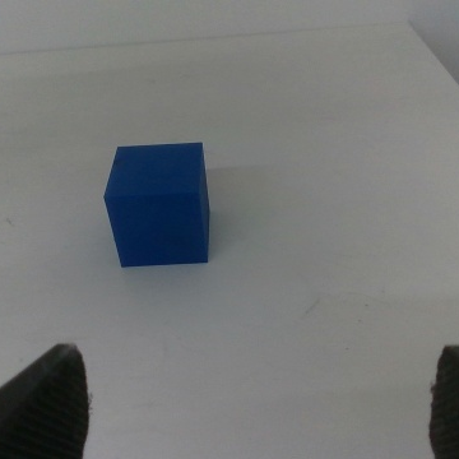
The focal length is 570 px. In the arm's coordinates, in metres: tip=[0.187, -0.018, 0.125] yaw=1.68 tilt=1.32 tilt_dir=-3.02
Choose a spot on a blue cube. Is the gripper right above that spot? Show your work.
Blue cube: pixel (158, 203)
Going straight down, the gripper lands: below the picture
Gap right in the picture ≈ -0.047 m
Gap up in the picture ≈ 0.178 m
Picture right, in the arm's axes = (cos(yaw), sin(yaw)) = (cos(1.68), sin(1.68)) = (-0.109, 0.994)
Picture up, in the arm's axes = (-sin(yaw), cos(yaw)) = (-0.994, -0.109)
Move = gap right * picture right + gap up * picture up = -0.047 * (-0.109, 0.994) + 0.178 * (-0.994, -0.109) = (-0.172, -0.066) m
New position = tip + move = (0.187, -0.018) + (-0.172, -0.066) = (0.015, -0.084) m
Distance to move = sqrt((-0.172)^2 + (-0.066)^2) = 0.184 m
Lined up (within 0.02 m)? 0.184 >= 0.02, so no
